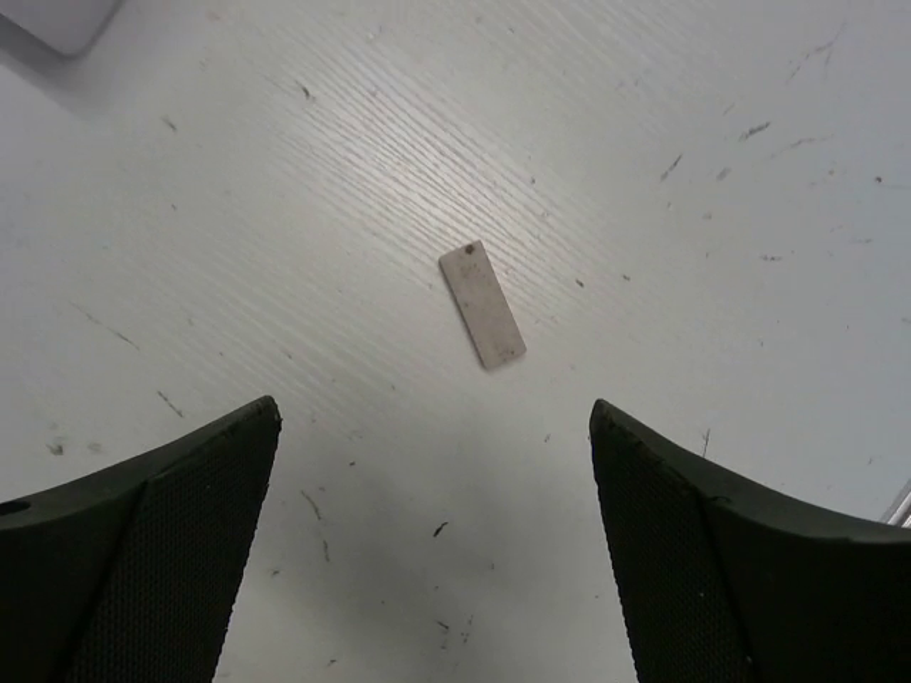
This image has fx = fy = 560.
From the end effector fingertips to the small white eraser at x=466, y=266 it is 110mm.
